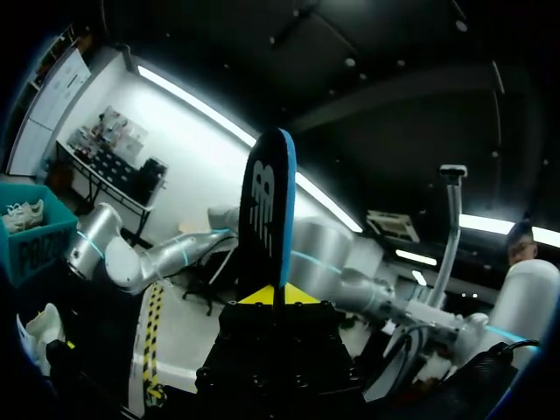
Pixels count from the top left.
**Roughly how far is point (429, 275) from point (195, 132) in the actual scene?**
24.1 ft

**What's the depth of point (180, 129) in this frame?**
8.2 ft

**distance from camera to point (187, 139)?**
8.5 ft

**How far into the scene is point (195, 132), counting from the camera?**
8.6 ft

